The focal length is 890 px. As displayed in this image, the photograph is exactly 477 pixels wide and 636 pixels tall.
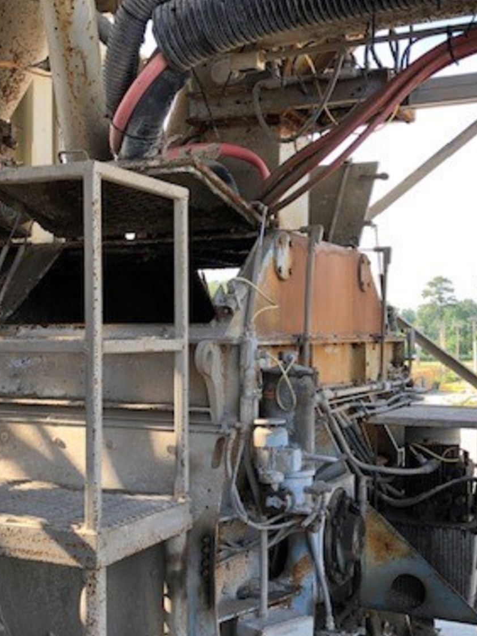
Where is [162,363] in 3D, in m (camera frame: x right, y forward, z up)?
(-0.25, 2.88, -0.15)

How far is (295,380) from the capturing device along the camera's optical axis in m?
3.07

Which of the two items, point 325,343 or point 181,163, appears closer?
point 181,163

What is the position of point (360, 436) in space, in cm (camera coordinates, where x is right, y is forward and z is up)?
(56, 408, -54)

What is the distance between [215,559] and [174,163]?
4.10 feet

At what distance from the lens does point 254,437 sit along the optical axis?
290 centimetres

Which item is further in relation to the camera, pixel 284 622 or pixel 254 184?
pixel 254 184

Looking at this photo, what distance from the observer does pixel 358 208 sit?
4985 mm

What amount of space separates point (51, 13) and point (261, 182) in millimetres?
1182

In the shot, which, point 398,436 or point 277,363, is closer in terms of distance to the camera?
point 277,363

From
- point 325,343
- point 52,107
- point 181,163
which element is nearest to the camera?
point 181,163

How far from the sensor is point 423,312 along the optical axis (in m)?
41.9

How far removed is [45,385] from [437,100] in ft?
10.4

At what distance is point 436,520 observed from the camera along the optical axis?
399 centimetres

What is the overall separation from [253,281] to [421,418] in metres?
1.17

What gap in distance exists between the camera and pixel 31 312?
13.2ft

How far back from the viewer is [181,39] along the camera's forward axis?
332cm

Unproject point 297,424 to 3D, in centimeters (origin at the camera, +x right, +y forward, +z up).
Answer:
(20, 307, -37)

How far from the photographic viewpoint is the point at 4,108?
5.60 metres

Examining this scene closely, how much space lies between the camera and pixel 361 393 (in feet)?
13.7

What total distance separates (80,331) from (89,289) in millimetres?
786

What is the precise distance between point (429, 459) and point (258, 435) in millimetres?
1553

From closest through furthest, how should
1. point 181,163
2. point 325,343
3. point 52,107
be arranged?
1. point 181,163
2. point 325,343
3. point 52,107
